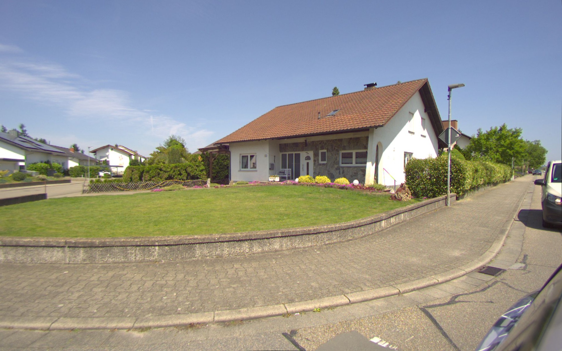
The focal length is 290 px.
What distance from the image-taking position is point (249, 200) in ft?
41.0

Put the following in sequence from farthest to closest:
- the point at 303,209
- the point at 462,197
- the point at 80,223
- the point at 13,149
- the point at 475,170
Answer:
the point at 13,149 > the point at 475,170 > the point at 462,197 > the point at 303,209 > the point at 80,223

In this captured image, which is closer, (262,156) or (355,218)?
(355,218)

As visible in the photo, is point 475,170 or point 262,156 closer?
point 475,170

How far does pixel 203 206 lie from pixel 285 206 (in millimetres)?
3050

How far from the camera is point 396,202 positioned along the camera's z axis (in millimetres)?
12121

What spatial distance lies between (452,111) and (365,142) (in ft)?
20.7

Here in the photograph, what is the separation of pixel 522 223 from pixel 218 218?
8826 mm

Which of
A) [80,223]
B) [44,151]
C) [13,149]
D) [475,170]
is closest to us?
[80,223]

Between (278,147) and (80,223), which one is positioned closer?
(80,223)

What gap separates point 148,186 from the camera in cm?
2364

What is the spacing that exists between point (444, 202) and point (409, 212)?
4058mm

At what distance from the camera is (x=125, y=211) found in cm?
979

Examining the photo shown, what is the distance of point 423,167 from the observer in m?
14.8

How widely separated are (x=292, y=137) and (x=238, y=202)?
10.7m

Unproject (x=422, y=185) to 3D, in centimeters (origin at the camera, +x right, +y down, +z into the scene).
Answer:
(739, 65, 1480)

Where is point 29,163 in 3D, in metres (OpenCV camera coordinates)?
(-37.38, -1.28, 43.79)

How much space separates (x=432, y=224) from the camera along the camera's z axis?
7737mm

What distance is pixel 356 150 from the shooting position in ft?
60.3

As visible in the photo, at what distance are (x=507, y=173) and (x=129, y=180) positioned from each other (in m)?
35.5

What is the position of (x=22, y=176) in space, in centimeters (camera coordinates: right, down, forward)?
(-2888, 43, 3293)

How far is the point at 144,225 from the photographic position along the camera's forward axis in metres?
7.65

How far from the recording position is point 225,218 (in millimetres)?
8593
